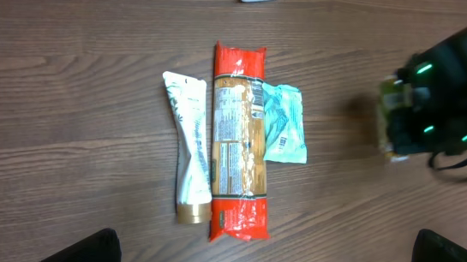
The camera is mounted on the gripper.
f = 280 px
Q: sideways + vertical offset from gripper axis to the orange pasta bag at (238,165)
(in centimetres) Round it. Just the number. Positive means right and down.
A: (-3, 13)
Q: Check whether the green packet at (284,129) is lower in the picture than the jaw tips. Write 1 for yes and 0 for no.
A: 0
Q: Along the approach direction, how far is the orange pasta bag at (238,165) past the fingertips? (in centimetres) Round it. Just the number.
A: 28
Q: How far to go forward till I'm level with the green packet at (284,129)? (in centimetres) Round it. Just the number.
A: 33
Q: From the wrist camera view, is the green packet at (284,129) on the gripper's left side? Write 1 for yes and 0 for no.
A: 0
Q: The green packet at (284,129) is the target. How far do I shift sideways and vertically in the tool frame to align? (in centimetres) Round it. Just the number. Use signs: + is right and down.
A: (4, 10)
